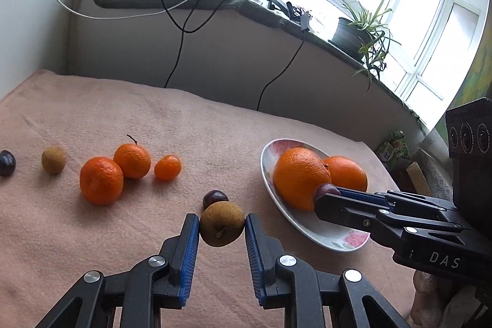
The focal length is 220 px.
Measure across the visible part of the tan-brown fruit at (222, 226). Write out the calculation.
True size ≈ 2.6 cm
Edges: (222, 201), (222, 246)
Size in the image = 246 - 201 = 45 px
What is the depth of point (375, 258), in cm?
22.6
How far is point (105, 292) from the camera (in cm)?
6.2
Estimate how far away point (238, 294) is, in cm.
15.3
